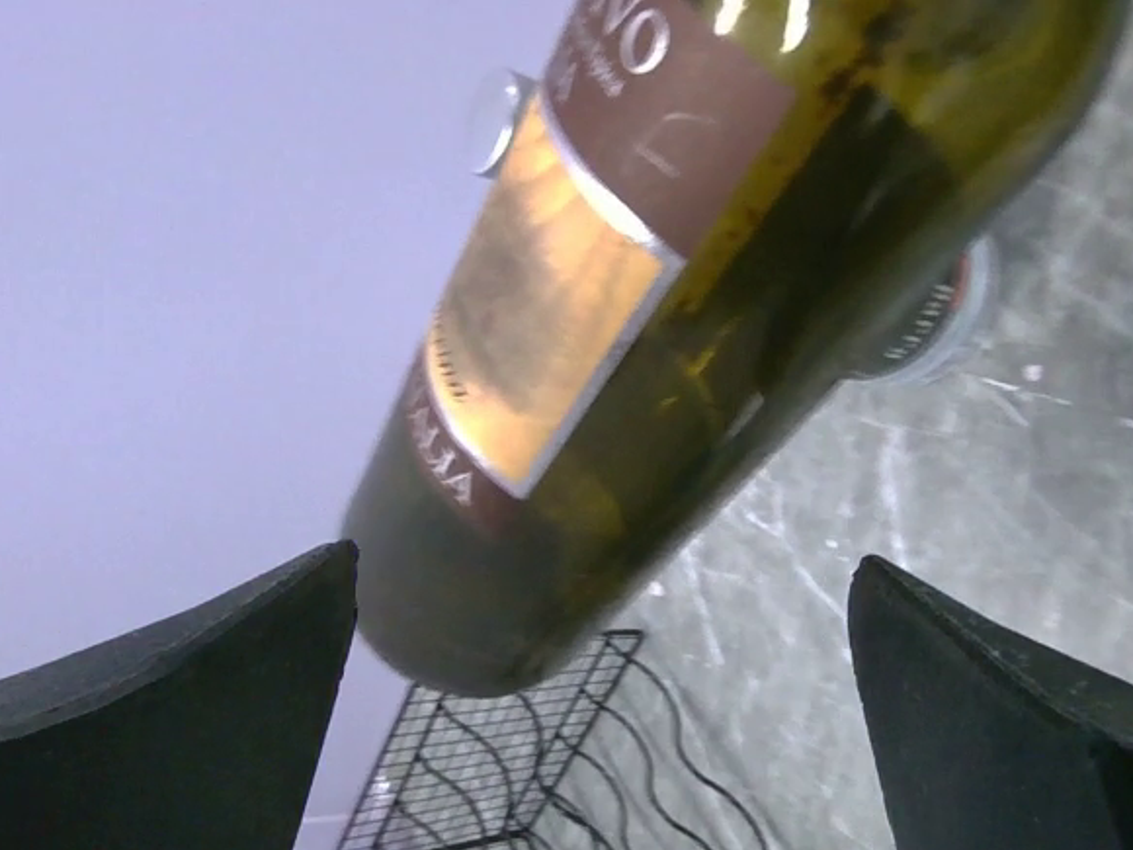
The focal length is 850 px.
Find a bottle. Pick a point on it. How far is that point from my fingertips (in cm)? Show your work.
Where the fingertips would meet: at (602, 566), depth: about 14.9 cm
Bottle: at (774, 149), depth: about 11.1 cm
Forward = object depth - fingertip depth = 11.1 - 14.9 = -3.8 cm
Right of the fingertips: about 2.4 cm
Down from the fingertips: about -5.9 cm
Distance = sqrt(forward^2 + right^2 + down^2) = sqrt((-3.8)^2 + 2.4^2 + (-5.9)^2) = 7.4 cm
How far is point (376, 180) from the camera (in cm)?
61.8
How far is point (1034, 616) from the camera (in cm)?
35.3
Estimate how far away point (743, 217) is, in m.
0.117
